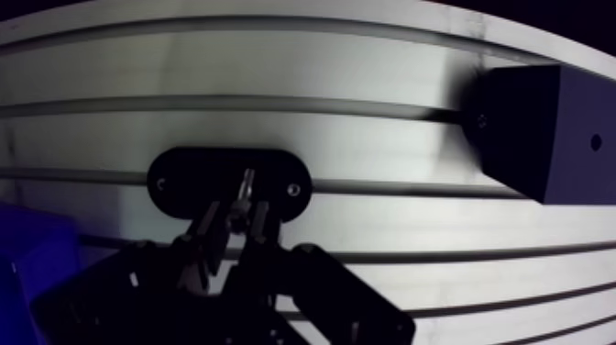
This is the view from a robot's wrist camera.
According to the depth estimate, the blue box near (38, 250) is 174mm from the camera.
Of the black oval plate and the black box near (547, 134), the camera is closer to the black box.
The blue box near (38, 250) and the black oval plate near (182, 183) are 109mm apart.
